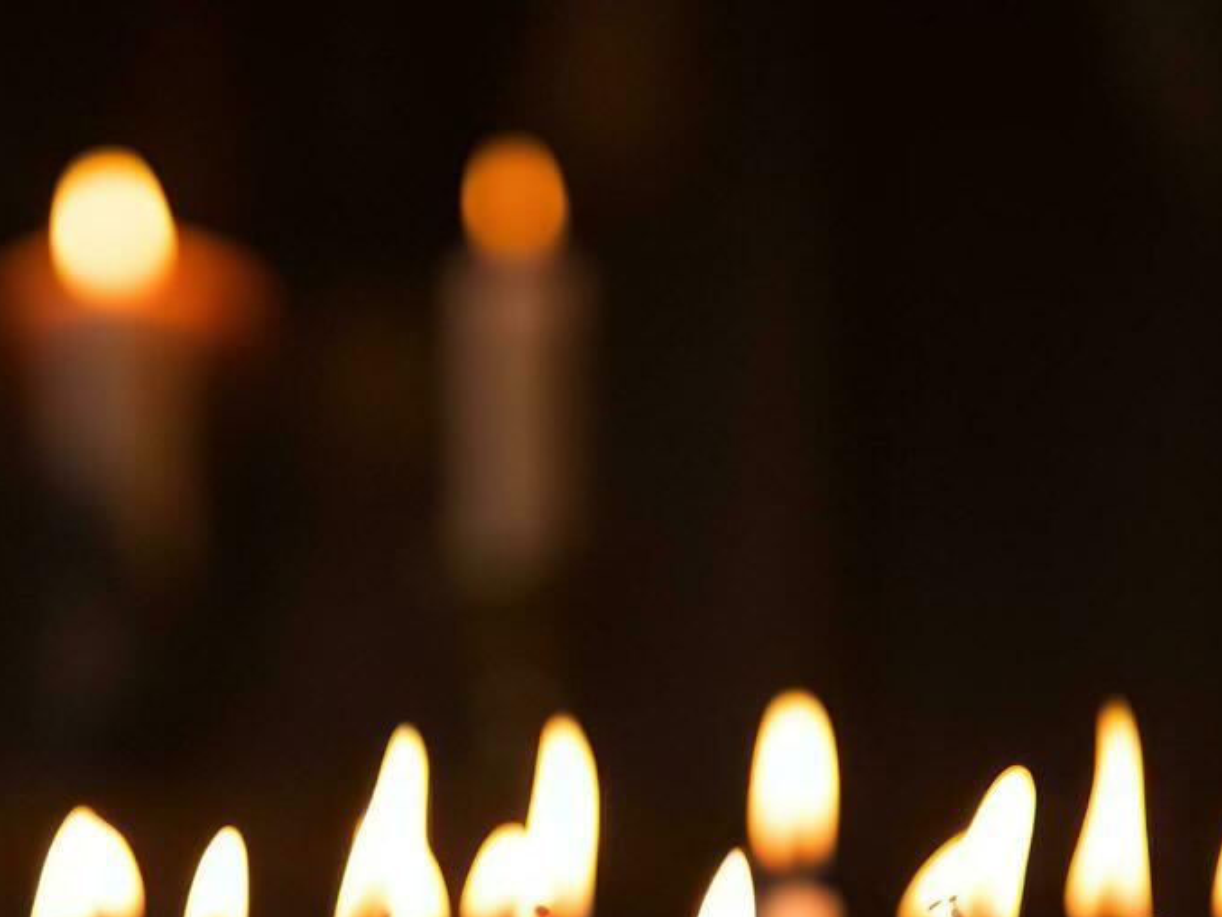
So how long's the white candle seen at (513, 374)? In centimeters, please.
13.1 centimeters

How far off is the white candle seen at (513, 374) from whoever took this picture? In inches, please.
41.3 inches

